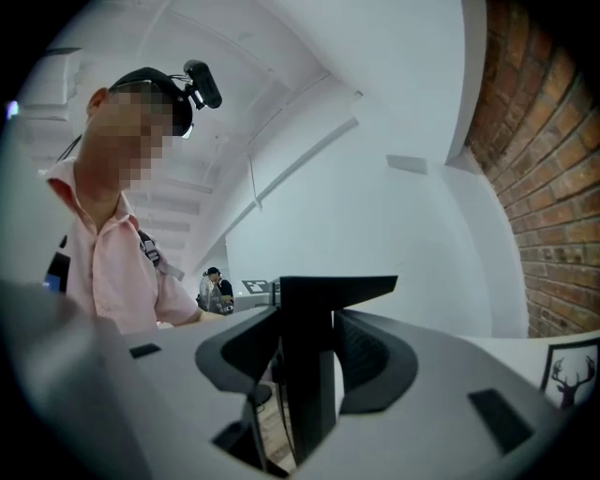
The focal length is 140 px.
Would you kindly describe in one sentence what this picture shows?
A fisheye view shows a person in a pink collared shirt and a dark cap with a head-mounted device standing in a white room with a brick wall at the right, with dark gripper parts in the foreground and a framed picture of a deer at the lower right.

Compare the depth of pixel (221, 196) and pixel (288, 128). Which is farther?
Pixel (221, 196)

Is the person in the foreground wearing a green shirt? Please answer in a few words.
No, it is pink.

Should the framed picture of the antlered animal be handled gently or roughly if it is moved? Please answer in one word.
Gently

